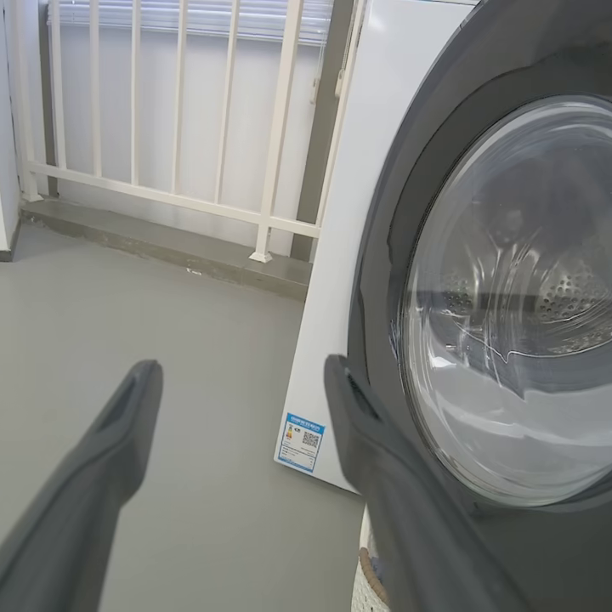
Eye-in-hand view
The actual distance between the blue label and the white railing is close to 101.3 cm.
The real-world width of the blue label is close to 6.5 cm.
Of the white railing and the blue label, the one nearer the lens is the blue label.
